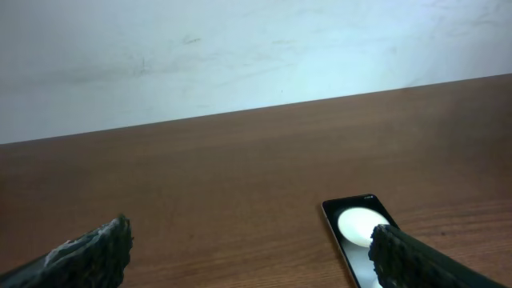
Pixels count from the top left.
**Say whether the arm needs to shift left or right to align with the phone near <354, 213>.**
right

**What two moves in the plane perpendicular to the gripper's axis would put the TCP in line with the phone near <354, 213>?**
right 11.6 cm, then down 13.4 cm

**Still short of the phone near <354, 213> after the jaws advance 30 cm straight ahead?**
no

